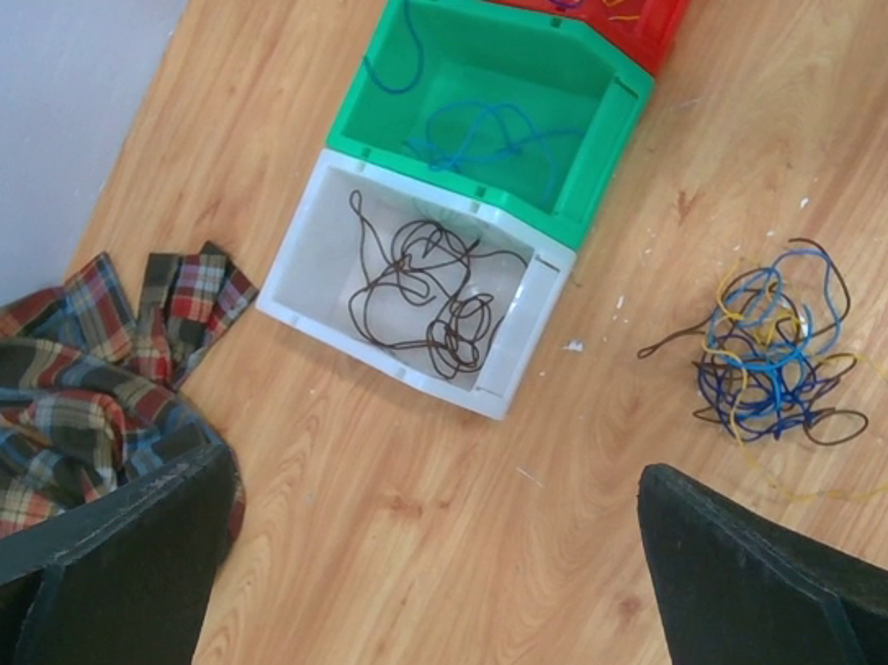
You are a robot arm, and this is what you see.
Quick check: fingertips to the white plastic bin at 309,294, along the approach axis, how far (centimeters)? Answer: Approximately 29.8cm
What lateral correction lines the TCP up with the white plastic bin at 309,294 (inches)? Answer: Left by 3.8in
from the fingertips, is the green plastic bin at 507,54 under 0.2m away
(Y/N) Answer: N
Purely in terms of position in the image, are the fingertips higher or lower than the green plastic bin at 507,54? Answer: Lower
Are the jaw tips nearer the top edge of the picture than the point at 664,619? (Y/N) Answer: Y
